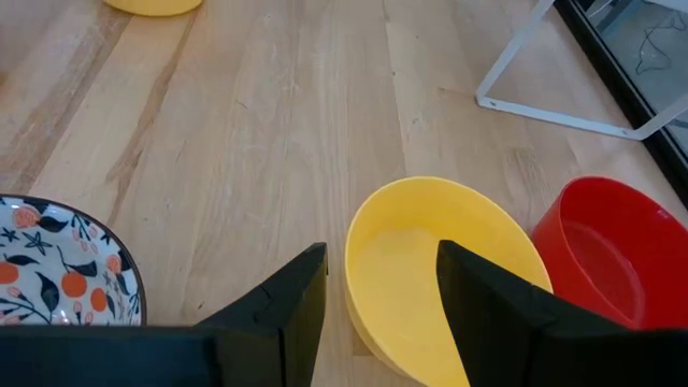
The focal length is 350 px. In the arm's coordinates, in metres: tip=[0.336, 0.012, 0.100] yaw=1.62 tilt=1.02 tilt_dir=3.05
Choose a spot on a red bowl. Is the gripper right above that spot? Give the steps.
Red bowl: at (613, 253)
Spot straight below the gripper: (322, 339)
Gap right in the picture ≈ 0.235 m
Gap up in the picture ≈ 0.082 m
Picture right, in the arm's axes = (cos(yaw), sin(yaw)) = (cos(1.62), sin(1.62)) = (-0.049, 0.999)
Picture up, in the arm's axes = (-sin(yaw), cos(yaw)) = (-0.999, -0.049)
Move = gap right × picture right + gap up × picture up = 0.235 × (-0.049, 0.999) + 0.082 × (-0.999, -0.049) = (-0.093, 0.231) m
Target = tip + move = (0.336, 0.012) + (-0.093, 0.231) = (0.243, 0.243) m
Length of the move = √((-0.093)² + 0.231²) = 0.249 m
Lined up (within 0.02 m)? 0.249 ≥ 0.02, so no
